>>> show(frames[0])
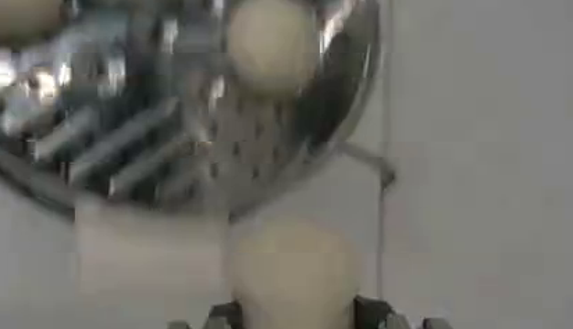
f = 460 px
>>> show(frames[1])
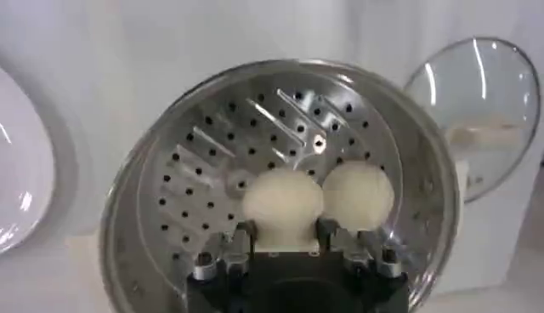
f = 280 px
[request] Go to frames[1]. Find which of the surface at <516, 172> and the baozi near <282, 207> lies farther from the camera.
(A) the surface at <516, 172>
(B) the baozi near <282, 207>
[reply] A
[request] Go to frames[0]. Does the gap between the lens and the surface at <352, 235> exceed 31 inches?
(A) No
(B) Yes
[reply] A
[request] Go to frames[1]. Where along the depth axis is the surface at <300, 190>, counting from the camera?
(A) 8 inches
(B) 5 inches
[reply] A
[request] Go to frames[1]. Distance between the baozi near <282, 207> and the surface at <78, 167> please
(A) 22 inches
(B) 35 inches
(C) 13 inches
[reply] C
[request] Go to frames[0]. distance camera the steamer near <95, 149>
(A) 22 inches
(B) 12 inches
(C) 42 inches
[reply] B
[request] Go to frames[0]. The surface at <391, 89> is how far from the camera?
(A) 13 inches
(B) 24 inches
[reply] B
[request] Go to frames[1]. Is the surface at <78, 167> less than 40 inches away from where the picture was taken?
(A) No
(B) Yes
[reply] B
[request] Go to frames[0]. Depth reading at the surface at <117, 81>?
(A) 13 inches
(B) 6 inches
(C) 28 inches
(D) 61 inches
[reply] A
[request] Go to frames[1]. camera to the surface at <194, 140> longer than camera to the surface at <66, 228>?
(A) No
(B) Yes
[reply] A
